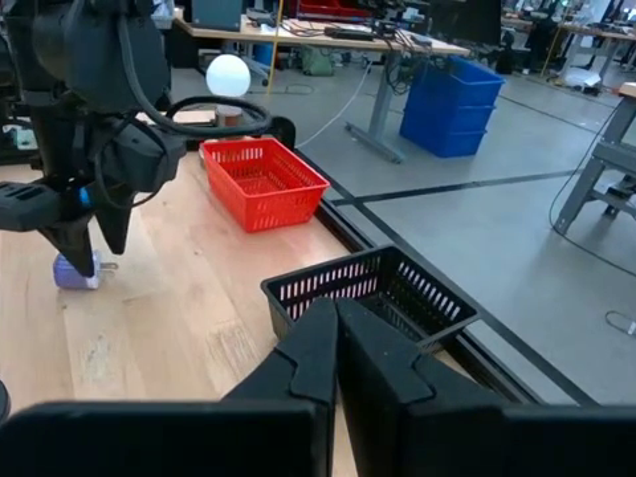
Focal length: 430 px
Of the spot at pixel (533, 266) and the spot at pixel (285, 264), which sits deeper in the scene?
the spot at pixel (533, 266)
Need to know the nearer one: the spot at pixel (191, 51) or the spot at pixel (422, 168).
the spot at pixel (422, 168)
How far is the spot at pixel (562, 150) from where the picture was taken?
3.71 meters
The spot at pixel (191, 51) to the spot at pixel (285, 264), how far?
3.55 meters
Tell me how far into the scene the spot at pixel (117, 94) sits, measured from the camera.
0.25 meters
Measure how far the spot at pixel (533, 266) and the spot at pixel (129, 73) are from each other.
2.20 meters
